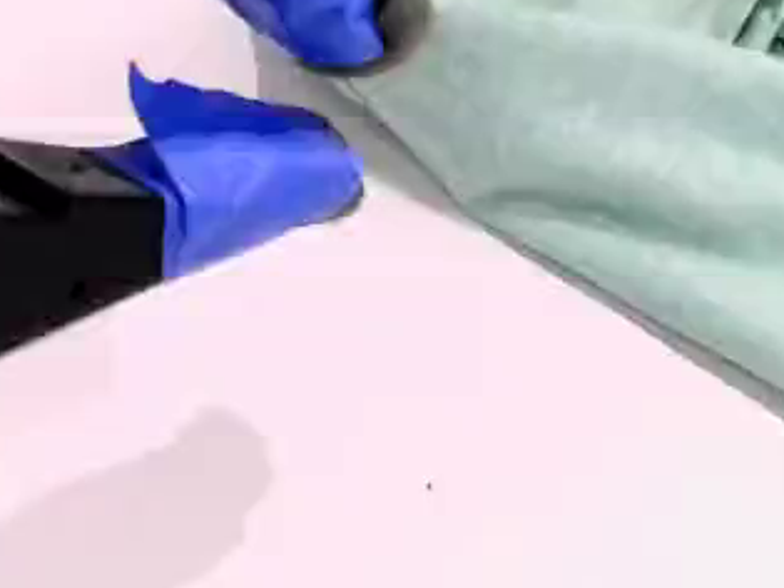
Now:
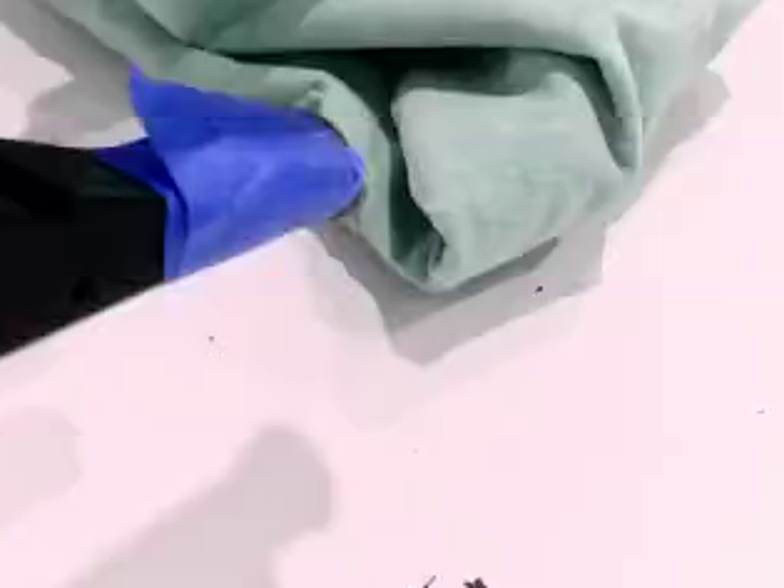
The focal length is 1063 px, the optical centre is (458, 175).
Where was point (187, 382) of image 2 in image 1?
[408, 530]
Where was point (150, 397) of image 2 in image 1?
[366, 538]
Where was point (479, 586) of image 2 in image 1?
out of view
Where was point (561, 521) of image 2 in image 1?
out of view
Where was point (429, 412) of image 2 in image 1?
out of view
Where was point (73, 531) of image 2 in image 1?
out of view
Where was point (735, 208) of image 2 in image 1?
out of view
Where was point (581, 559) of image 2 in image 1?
out of view
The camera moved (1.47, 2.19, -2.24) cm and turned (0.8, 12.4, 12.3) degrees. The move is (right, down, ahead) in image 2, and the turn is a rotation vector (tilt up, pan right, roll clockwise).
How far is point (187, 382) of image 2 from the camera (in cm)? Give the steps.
Same point in image 1: (408, 530)
Lens distortion: too large to triangulate
Depth ≈ 15.5 cm
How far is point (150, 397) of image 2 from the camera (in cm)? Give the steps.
Same point in image 1: (366, 538)
Lens distortion: too large to triangulate
Depth ≈ 15.3 cm
